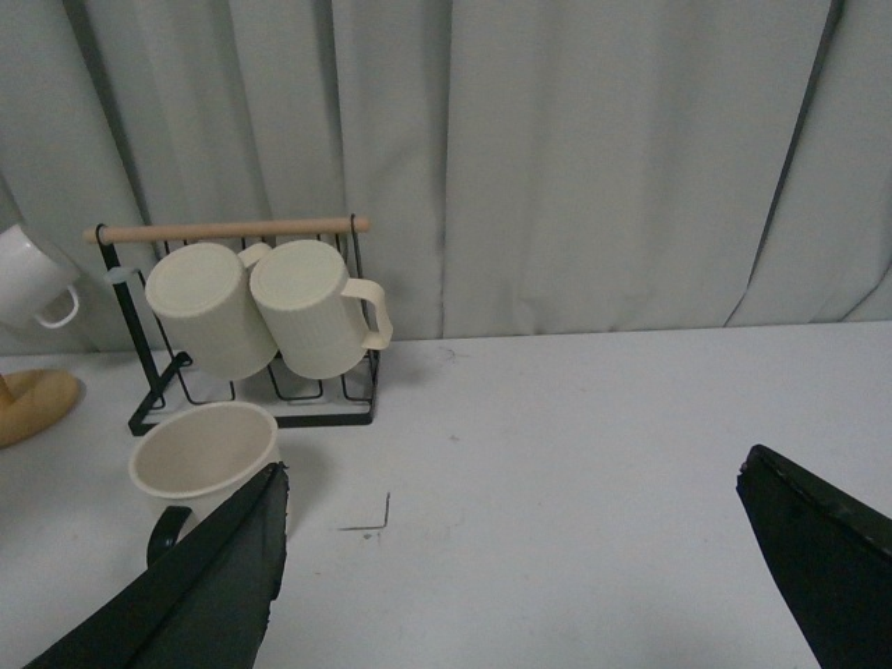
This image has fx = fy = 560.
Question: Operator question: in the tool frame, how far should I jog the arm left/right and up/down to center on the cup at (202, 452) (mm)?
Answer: Left by 189 mm / down by 207 mm.

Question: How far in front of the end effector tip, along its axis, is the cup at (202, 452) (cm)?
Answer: 23.7 cm.

